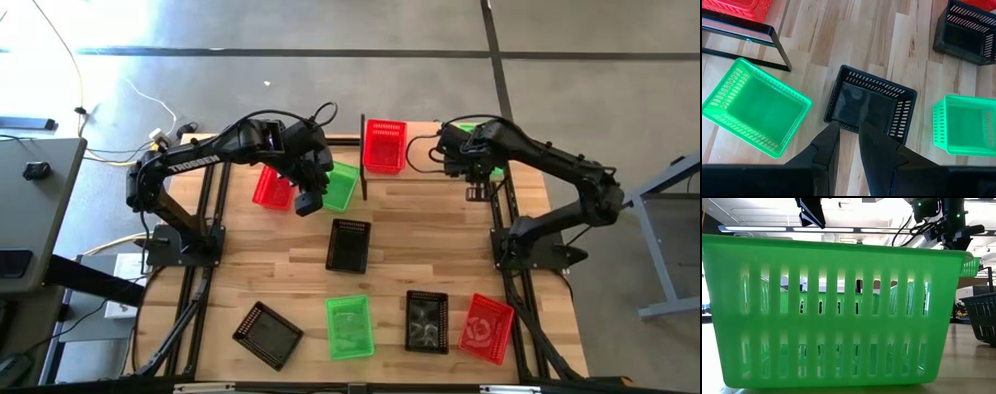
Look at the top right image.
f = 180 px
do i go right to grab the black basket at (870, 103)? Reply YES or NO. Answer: YES
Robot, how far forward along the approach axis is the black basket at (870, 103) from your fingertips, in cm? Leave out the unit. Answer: 26
